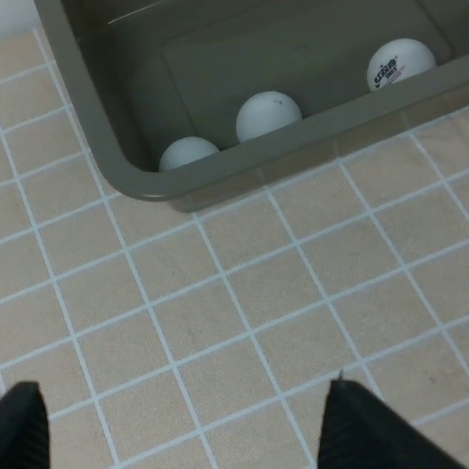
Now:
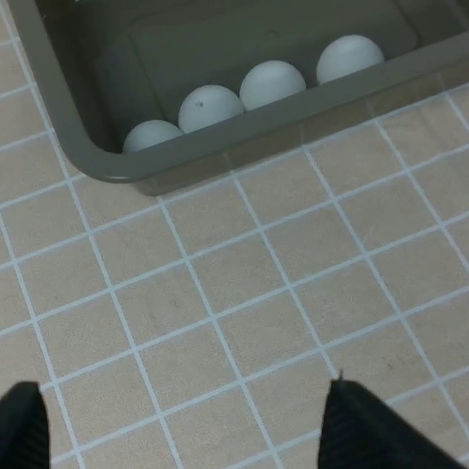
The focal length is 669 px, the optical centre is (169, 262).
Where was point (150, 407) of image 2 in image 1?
[189, 422]
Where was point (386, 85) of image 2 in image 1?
[421, 97]
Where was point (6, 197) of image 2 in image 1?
[44, 217]
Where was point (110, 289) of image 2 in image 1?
[148, 305]
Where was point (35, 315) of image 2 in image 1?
[74, 332]
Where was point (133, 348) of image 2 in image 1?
[171, 364]
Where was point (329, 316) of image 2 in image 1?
[368, 329]
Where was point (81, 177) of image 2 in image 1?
[116, 196]
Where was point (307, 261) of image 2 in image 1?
[344, 274]
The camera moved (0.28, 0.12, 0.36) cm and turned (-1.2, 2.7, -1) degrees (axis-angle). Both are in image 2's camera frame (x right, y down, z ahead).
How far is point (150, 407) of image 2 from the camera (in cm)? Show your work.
Match in image 1: (189, 422)
Lens distortion: small
Without the rotation = (189, 422) rotated by (1.2, -2.7, 1) degrees = (155, 407)
Shift in x = 155 - 150 = 5 px, too small to triangulate
Estimated depth ≈ 36.0 cm
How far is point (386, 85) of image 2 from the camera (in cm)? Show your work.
Match in image 1: (421, 97)
Lens distortion: small
Without the rotation = (421, 97) rotated by (1.2, -2.7, 1) degrees = (390, 89)
Shift in x = 390 - 386 = 4 px, too small to triangulate
Estimated depth ≈ 32.2 cm
